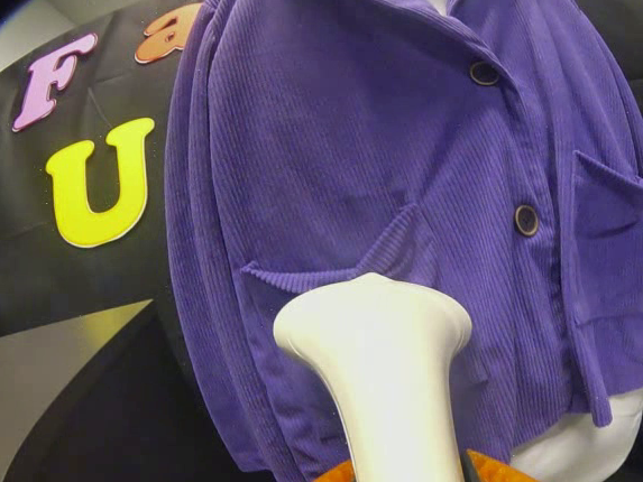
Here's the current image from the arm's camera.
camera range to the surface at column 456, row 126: 9.2 inches
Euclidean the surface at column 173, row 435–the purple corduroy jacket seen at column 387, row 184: 10.6 inches
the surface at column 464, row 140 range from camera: 9.1 inches
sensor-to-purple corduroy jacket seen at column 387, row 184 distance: 9.3 inches
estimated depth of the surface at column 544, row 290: 8.7 inches
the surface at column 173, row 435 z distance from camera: 9.4 inches
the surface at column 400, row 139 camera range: 9.4 inches
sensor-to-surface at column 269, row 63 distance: 9.0 inches
